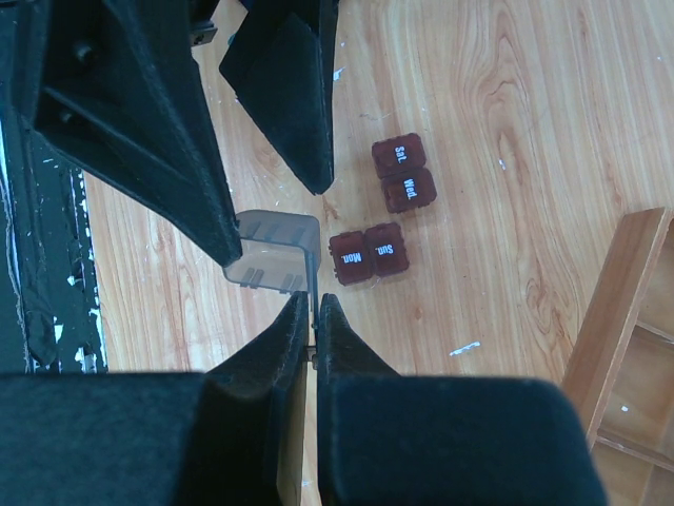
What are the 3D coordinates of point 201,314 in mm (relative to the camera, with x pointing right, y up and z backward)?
(-110, -53, -339)

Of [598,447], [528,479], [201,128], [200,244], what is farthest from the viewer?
[598,447]

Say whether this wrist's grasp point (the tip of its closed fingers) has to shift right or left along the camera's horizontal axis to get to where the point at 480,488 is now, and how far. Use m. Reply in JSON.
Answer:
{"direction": "right", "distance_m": 0.017}

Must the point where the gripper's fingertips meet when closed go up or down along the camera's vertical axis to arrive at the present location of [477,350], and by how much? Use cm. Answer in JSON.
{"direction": "down", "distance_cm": 6.2}

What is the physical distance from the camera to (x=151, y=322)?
0.34 meters

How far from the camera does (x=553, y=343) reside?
33.4cm

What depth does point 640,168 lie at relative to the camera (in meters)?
0.34

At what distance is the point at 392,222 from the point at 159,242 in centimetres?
19.4

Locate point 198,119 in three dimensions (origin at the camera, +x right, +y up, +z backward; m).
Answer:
(-0.040, 0.038, -0.119)

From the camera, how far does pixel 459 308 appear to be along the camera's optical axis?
0.34m

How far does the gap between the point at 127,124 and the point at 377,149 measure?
0.22 meters

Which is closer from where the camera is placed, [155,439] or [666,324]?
[155,439]

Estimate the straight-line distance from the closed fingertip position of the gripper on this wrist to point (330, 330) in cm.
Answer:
4.4

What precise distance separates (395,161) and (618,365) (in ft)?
0.71

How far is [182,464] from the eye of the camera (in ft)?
0.11

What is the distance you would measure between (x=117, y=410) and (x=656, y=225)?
36.2 cm

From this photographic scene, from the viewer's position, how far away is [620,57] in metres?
0.35

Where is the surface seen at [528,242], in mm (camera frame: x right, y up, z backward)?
(161, 6, -339)

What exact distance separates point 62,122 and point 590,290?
0.37 metres

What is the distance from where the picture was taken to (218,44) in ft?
1.15

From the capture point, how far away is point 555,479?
29mm

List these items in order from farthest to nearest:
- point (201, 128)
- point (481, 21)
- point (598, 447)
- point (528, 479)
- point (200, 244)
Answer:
point (481, 21) → point (598, 447) → point (200, 244) → point (201, 128) → point (528, 479)

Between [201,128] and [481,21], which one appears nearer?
[201,128]

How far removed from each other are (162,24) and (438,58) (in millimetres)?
302

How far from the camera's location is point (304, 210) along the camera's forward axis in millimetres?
343

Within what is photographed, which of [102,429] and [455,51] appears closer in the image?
[102,429]

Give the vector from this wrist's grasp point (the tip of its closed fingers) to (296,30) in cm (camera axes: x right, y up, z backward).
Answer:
(-0.8, 10.7, -1.2)
